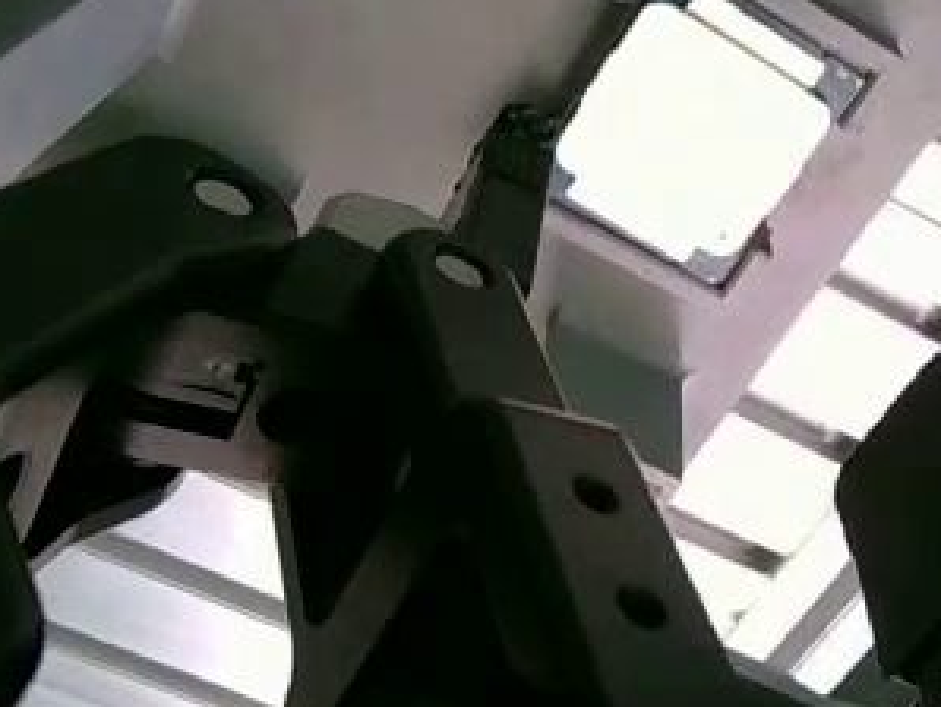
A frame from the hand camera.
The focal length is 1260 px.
Prompt: Report the depth value at the cpu. Give it in mm. Format: JSON
Response: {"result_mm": 241}

Prompt: Before I do anything, I need to know how wide the cpu is. Give it in mm. Format: JSON
Response: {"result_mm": 43}

